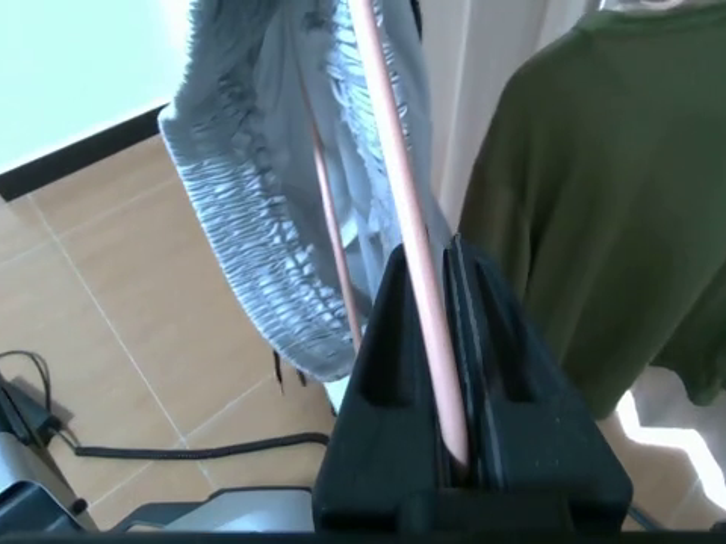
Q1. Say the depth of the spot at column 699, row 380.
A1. The camera is 60.9 centimetres from the spot at column 699, row 380.

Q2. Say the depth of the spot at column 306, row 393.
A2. The camera is 116.7 centimetres from the spot at column 306, row 393.

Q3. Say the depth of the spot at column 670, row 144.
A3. The camera is 33.1 centimetres from the spot at column 670, row 144.

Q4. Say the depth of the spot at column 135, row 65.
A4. The camera is 168.2 centimetres from the spot at column 135, row 65.

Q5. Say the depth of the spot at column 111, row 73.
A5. The camera is 165.1 centimetres from the spot at column 111, row 73.

